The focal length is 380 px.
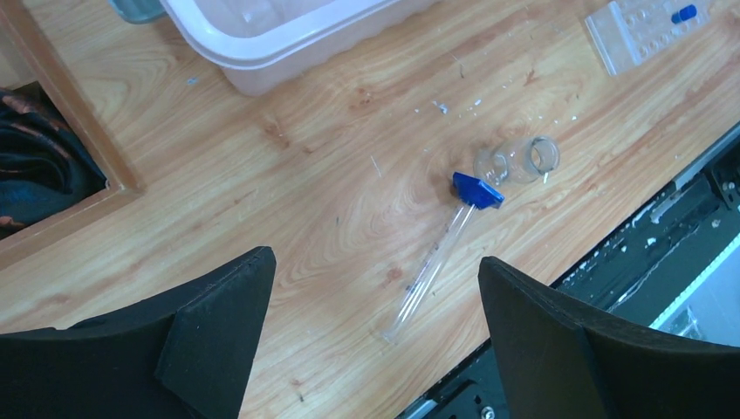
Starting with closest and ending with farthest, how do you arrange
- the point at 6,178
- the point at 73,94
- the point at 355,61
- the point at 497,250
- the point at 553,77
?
the point at 6,178 < the point at 73,94 < the point at 355,61 < the point at 497,250 < the point at 553,77

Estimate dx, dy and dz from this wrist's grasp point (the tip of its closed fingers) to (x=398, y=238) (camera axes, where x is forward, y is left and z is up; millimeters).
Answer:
(215, -22, -6)

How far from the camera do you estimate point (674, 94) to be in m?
0.48

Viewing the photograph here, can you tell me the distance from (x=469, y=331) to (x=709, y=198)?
384 mm

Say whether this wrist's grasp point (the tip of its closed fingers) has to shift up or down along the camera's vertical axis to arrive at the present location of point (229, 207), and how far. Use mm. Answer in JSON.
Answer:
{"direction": "up", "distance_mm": 24}

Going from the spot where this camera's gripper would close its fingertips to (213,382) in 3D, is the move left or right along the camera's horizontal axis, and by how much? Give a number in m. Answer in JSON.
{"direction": "left", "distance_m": 0.042}

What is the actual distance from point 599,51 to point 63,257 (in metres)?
0.57

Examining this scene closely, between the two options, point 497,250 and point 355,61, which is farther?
point 497,250

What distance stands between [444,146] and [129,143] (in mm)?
280

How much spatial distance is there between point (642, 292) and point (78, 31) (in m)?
0.62

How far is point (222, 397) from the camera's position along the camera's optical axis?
104mm

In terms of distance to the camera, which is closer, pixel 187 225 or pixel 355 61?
pixel 187 225

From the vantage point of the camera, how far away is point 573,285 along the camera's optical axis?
1.389 feet

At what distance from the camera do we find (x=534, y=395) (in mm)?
95

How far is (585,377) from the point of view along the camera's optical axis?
0.236 ft

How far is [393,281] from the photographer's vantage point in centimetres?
36.2

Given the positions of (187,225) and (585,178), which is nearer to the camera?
(187,225)

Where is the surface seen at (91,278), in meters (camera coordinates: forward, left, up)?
(0.292, 0.224, -0.051)

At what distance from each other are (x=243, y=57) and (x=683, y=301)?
0.56 m

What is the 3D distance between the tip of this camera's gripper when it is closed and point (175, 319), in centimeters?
8.1

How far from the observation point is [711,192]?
0.49 metres

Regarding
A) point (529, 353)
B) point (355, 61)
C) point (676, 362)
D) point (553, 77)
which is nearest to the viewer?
point (676, 362)

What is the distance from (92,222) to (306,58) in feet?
0.69

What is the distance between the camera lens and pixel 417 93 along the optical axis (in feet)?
1.23

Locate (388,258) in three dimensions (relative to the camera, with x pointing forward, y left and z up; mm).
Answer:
(361, -12, -43)

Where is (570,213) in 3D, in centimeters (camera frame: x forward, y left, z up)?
(42.4, -21.9, 0.0)

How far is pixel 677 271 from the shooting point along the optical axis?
465 millimetres
